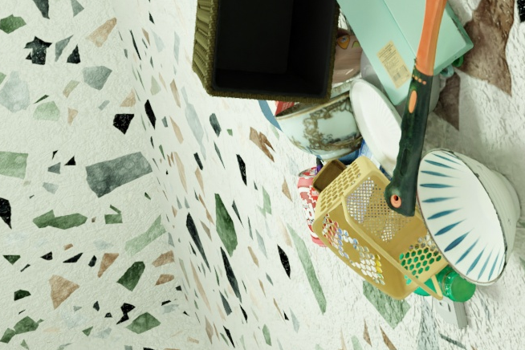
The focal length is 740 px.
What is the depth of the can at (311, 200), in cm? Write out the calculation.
Edge pixels: (321, 165), (319, 246)
Real size: about 15.3 cm
Apparent size = sqrt((321 - 319)^2 + (246 - 165)^2) = 81 px
Depth = focal length * real size / apparent size = 740 * 15.3 / 81 = 139.8 cm
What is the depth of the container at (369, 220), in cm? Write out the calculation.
Edge pixels: (335, 177), (441, 298)
Real size: about 21.9 cm
Apparent size = sqrt((441 - 335)^2 + (298 - 177)^2) = 161 px
Depth = focal length * real size / apparent size = 740 * 21.9 / 161 = 100.7 cm
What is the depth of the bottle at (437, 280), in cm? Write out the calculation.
Edge pixels: (385, 291), (475, 291)
Real size: about 13.4 cm
Apparent size = 475 - 385 = 90 px
Depth = focal length * real size / apparent size = 740 * 13.4 / 90 = 110.2 cm
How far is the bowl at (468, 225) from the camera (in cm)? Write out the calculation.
Edge pixels: (468, 157), (468, 281)
Real size: about 15.3 cm
Apparent size = 281 - 157 = 124 px
Depth = focal length * real size / apparent size = 740 * 15.3 / 124 = 91.3 cm
